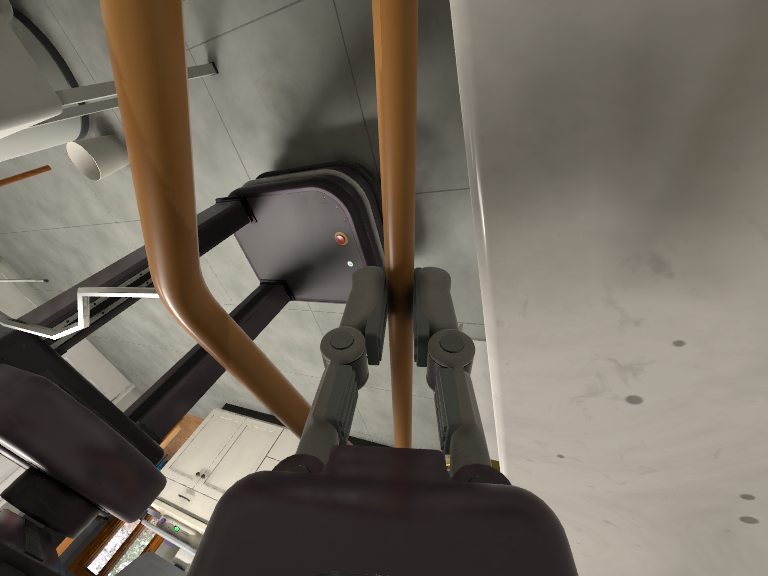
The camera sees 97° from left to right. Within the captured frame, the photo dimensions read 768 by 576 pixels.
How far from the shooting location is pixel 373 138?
3.714 ft

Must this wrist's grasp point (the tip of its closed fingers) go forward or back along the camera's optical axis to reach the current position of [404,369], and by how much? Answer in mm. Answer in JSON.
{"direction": "forward", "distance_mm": 22}

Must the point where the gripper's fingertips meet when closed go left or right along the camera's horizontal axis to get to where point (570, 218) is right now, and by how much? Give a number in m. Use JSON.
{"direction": "right", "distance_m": 0.121}

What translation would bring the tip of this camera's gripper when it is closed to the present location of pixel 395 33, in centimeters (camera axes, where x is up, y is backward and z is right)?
(5.8, 4.9, -0.3)

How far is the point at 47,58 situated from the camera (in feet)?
4.553

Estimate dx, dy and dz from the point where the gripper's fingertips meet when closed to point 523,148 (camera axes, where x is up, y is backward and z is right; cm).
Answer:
(9.4, -9.6, 8.3)

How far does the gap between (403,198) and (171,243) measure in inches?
2.95

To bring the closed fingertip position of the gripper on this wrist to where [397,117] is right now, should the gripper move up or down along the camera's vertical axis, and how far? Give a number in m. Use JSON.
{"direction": "up", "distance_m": 0.046}

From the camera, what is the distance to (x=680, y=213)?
20.5cm

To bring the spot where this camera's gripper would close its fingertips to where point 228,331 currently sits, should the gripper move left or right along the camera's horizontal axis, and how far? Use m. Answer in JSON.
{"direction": "left", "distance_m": 0.070}

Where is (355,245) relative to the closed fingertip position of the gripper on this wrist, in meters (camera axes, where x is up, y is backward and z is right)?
(0.141, -0.967, -0.097)

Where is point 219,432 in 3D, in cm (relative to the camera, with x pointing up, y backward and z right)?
(-123.5, -290.2, -140.6)

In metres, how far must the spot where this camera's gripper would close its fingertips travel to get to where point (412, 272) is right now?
0.013

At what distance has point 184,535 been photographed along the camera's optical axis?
2.401 m

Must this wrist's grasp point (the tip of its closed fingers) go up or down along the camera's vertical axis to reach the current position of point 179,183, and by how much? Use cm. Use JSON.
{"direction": "up", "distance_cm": 3.5}

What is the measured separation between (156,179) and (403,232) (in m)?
0.070

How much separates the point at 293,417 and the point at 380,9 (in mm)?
164

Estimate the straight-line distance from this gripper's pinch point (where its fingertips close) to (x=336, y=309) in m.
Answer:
1.658

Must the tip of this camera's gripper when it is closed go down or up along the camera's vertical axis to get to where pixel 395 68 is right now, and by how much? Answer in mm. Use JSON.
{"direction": "up", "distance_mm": 54}

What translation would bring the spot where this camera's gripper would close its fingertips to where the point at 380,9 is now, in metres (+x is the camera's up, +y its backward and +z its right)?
(0.062, 0.051, -0.006)
